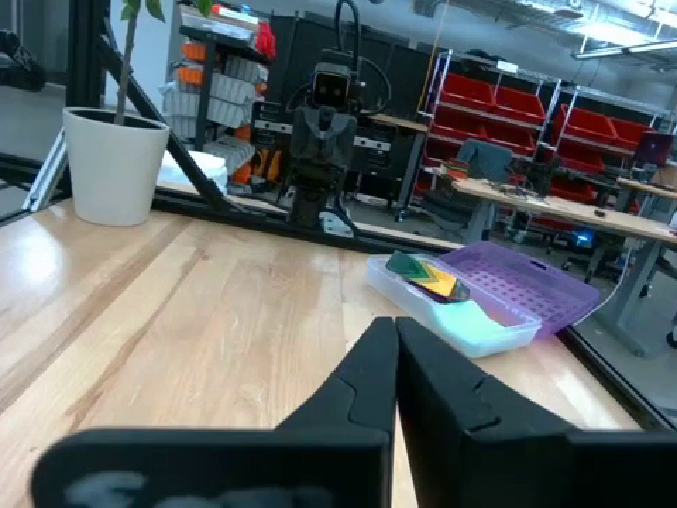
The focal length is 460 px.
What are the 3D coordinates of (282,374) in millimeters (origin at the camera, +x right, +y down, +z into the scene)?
(-49, 105, 401)

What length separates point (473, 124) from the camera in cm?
429.4

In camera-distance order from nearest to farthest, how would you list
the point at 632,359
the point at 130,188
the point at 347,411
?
the point at 347,411, the point at 130,188, the point at 632,359

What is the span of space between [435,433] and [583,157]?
15.728 feet

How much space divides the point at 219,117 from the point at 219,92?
0.476 feet

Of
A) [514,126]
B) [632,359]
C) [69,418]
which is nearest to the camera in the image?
[69,418]

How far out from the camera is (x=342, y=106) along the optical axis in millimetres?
591

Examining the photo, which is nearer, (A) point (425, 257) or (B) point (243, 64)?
(A) point (425, 257)

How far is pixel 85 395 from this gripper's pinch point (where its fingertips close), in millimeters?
301

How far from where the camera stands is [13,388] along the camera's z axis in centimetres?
31.7

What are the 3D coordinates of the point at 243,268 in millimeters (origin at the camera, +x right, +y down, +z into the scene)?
(-123, 19, 595)

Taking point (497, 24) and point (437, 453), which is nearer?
point (437, 453)

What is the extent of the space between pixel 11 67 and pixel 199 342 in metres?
0.718

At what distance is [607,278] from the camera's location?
12.457ft

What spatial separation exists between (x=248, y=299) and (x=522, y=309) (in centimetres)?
35.0

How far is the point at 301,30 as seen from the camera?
130.37 inches

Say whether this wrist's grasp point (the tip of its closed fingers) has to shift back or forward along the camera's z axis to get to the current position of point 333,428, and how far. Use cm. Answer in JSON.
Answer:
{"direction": "back", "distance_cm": 5.1}

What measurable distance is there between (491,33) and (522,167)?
230.6 centimetres

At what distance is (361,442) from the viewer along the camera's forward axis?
35 millimetres

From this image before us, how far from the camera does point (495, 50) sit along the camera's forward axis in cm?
489.7

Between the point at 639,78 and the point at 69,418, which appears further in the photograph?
the point at 639,78

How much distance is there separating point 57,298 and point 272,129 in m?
0.319

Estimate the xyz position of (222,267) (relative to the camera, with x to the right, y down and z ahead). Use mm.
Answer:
(-148, 17, 585)

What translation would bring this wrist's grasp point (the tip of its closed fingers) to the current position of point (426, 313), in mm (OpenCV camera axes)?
(94, 53, 442)

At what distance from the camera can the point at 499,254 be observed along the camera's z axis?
2.490 feet

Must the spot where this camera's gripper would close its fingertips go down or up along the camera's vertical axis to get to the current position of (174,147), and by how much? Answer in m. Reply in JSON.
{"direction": "up", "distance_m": 0.182}

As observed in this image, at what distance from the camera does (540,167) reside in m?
2.993
